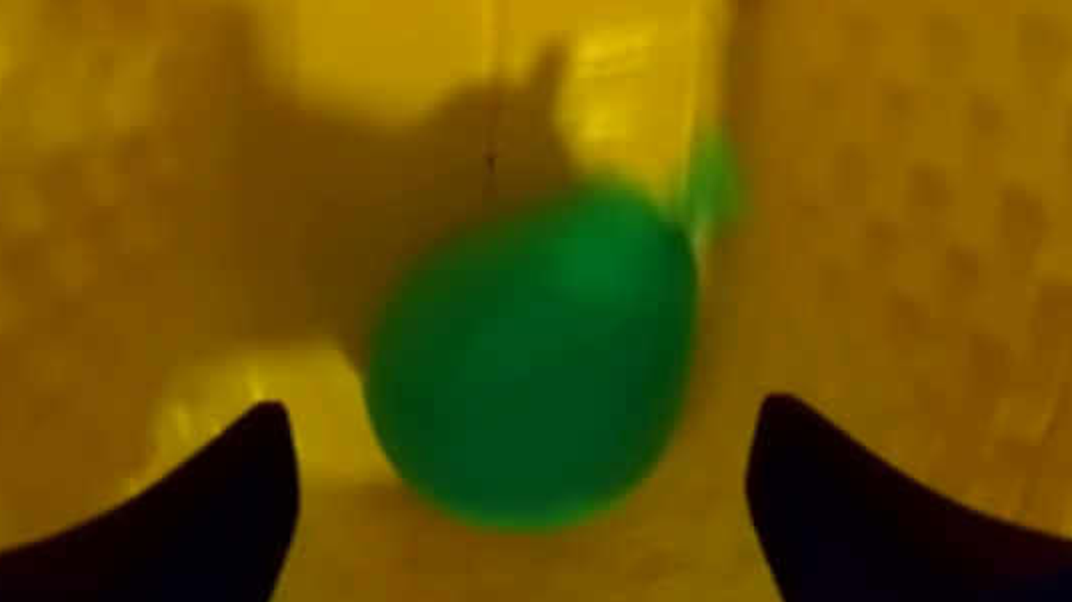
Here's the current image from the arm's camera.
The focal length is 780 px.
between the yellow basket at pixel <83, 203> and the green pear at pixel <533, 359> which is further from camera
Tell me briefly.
It would be the green pear.
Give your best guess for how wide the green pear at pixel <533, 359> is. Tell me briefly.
8.8cm wide.
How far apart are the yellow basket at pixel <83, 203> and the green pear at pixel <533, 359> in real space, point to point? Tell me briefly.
Somewhere around 10.7cm.
